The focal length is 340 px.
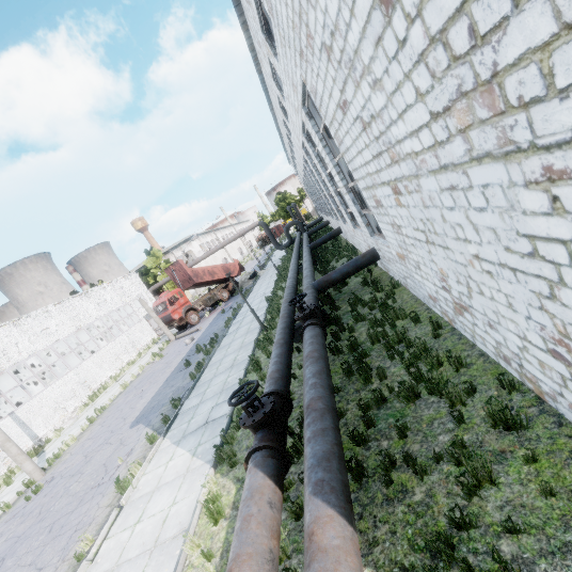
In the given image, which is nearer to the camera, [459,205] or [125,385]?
[459,205]

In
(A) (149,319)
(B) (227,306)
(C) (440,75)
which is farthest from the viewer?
(A) (149,319)

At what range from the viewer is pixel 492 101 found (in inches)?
101

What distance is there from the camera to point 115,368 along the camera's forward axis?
31403 mm

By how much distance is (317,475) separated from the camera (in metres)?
4.11

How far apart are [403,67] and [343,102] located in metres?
3.26

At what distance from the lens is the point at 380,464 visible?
5.05 meters

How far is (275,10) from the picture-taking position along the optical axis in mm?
7923

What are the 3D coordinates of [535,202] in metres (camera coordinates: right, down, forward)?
(2.01, -0.67, 2.67)

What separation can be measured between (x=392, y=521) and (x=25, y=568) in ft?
34.2

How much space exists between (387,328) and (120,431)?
12.9 m

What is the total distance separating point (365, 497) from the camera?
4967 mm

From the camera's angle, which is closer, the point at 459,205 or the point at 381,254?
the point at 459,205

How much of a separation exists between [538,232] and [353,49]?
3.52 metres

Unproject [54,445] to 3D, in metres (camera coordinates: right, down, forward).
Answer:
(-13.31, 9.30, 20.17)

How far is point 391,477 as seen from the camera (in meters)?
4.89

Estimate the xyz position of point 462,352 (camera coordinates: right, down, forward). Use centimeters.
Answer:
(361, 137, 670)

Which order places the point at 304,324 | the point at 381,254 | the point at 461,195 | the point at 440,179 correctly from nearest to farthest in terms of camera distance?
the point at 461,195, the point at 440,179, the point at 304,324, the point at 381,254

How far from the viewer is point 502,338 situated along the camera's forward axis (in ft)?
16.5

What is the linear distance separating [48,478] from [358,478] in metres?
16.0

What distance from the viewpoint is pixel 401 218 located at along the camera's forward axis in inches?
276

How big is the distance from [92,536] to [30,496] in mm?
7877

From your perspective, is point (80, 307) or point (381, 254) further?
point (80, 307)
